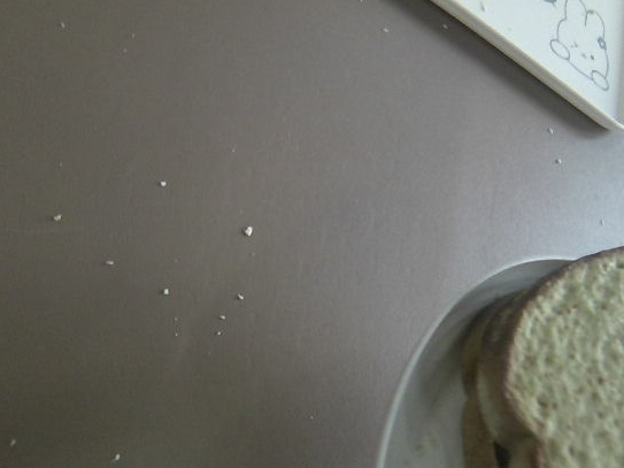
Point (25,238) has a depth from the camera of 8 inches.
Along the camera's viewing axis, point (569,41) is 14 inches out.
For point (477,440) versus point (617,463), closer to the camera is point (617,463).
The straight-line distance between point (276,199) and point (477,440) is 5 inches.
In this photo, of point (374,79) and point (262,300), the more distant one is point (374,79).
